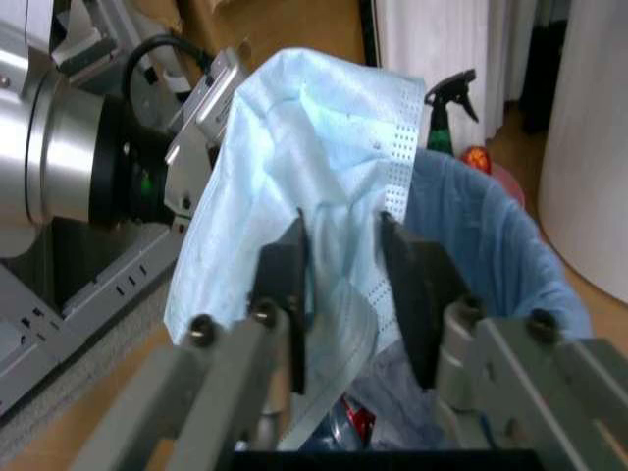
From the viewpoint of this photo, point x=148, y=330 is 28 inches away.
The camera is separated from point x=549, y=25 by 32 inches.
Out of point x=590, y=172 and point x=160, y=316, the one further from the camera is point x=160, y=316.
Of point x=591, y=232 and point x=48, y=287, the one sitting further away is point x=48, y=287.
The range from the camera to point x=43, y=306 is 25 inches.
The vector from point x=48, y=287 to point x=43, y=306 has a length of 2 inches.
